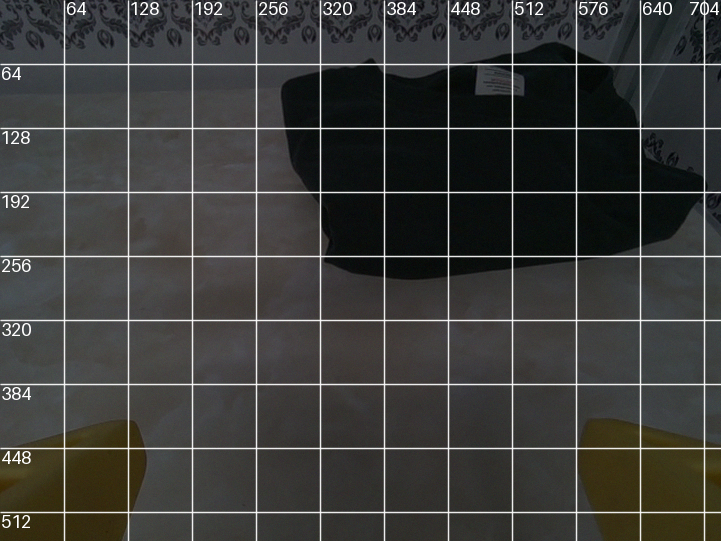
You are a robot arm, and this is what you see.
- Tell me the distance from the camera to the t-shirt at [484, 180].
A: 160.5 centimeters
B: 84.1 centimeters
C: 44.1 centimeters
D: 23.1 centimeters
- D
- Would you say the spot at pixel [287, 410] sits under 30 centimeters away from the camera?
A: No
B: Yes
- B
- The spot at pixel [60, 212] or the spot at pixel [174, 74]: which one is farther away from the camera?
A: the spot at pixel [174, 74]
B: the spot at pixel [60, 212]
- A
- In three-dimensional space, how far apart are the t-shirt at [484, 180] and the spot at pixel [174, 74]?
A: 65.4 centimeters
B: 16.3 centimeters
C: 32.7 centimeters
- C
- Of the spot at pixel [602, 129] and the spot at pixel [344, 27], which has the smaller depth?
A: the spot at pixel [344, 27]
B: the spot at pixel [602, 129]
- B
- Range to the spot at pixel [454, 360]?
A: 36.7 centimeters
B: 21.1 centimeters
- B
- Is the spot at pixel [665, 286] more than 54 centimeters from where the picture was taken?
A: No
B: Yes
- A
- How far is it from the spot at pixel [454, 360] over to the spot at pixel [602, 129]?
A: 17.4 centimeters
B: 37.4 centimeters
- A
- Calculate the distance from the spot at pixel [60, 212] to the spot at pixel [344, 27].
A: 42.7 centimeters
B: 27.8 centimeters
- B
